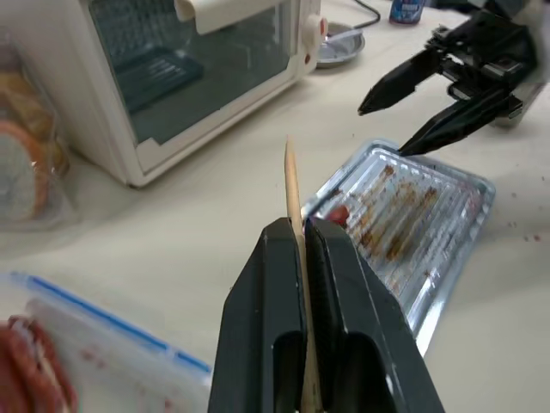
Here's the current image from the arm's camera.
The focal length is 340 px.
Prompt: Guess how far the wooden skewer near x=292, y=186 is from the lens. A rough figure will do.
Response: 0.12 meters

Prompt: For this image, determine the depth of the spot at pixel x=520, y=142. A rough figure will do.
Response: 0.37 meters

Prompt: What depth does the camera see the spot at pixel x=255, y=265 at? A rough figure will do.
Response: 0.08 meters

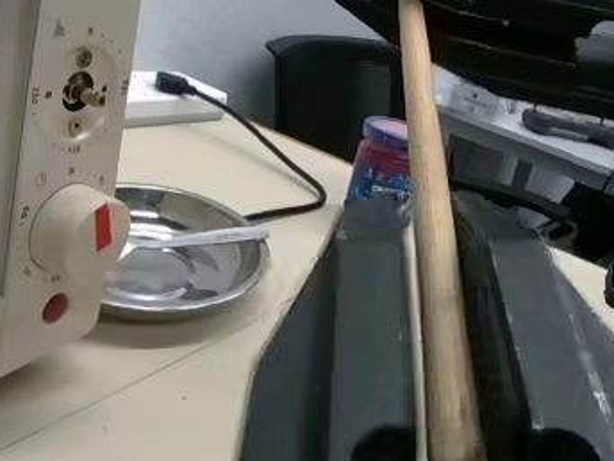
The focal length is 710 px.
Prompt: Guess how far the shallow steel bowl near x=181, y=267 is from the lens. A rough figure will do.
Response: 0.49 meters

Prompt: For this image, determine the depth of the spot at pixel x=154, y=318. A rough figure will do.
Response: 0.42 meters

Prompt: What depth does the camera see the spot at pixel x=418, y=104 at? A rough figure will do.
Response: 0.11 meters

